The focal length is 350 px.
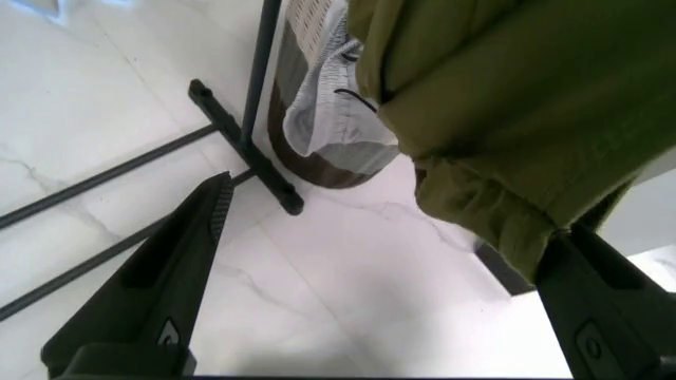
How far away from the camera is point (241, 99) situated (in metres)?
0.887

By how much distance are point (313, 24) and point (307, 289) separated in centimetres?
50.5

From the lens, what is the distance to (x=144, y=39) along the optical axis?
2.847ft

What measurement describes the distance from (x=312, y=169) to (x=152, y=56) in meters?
0.510

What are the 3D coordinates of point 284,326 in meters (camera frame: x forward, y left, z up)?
(0.674, 0.105, -0.265)

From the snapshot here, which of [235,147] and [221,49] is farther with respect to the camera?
[221,49]

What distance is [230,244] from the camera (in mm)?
708

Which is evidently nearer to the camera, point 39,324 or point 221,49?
point 39,324

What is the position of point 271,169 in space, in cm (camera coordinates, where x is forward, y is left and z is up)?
(78.7, 15.1, 5.2)

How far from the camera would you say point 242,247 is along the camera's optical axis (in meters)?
0.714

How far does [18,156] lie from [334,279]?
665mm

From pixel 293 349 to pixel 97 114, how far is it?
650mm

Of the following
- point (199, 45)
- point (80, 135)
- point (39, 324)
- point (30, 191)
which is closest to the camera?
point (39, 324)

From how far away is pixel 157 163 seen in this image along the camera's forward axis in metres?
0.732

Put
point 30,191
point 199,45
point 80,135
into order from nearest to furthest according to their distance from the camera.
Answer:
point 30,191 → point 80,135 → point 199,45

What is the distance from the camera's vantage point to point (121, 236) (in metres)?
0.644

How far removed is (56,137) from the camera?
2.247 ft

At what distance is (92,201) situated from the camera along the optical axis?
2.134 feet

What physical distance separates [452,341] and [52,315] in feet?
2.575

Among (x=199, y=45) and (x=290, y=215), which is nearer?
(x=290, y=215)

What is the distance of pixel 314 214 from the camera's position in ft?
2.651

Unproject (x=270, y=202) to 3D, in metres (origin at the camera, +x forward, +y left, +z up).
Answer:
(0.785, 0.153, -0.023)

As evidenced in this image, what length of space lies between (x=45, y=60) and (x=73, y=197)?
13.88 inches
